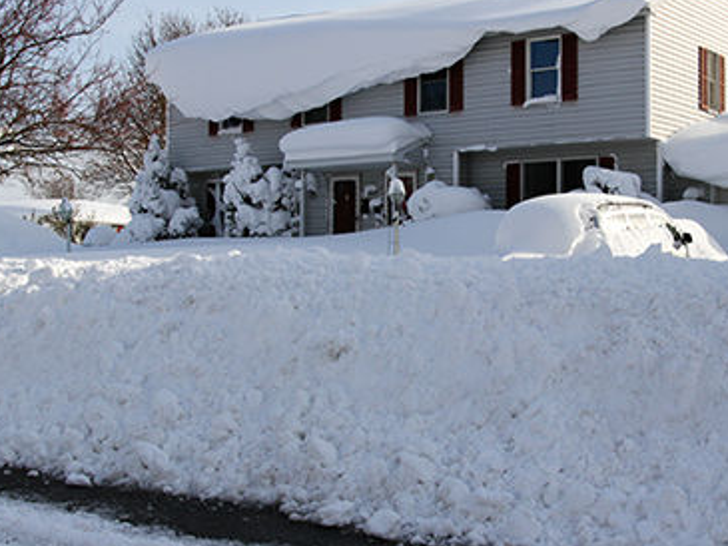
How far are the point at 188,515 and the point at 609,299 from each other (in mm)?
3432

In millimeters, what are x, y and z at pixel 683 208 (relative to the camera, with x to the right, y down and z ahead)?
(6727, -1367, 19040)

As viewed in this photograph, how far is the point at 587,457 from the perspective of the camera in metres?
5.90

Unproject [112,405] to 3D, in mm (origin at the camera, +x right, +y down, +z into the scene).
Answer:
(-1983, 1054, 7685)

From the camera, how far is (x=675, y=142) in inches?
811

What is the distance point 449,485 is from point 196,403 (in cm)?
241

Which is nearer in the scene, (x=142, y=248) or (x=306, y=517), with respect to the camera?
(x=306, y=517)

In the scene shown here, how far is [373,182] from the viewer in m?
25.4

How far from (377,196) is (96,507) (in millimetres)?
18895

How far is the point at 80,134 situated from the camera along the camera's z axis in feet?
68.7

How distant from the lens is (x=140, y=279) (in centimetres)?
923

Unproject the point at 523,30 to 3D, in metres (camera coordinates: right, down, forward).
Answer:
(3.76, -5.71, 21.56)

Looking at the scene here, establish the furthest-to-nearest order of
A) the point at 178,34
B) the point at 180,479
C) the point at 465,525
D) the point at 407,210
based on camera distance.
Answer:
the point at 178,34 > the point at 407,210 > the point at 180,479 > the point at 465,525

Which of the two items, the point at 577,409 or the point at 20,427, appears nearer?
the point at 577,409

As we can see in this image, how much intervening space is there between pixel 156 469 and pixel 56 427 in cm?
132

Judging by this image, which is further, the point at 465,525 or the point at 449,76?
the point at 449,76

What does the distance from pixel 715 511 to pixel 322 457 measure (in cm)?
260

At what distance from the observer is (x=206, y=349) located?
8020 millimetres

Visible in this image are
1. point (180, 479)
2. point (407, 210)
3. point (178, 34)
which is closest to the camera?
point (180, 479)

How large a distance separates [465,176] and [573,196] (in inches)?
422

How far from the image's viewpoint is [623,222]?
40.5ft

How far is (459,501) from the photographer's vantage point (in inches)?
226

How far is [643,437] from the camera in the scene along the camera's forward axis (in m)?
5.97
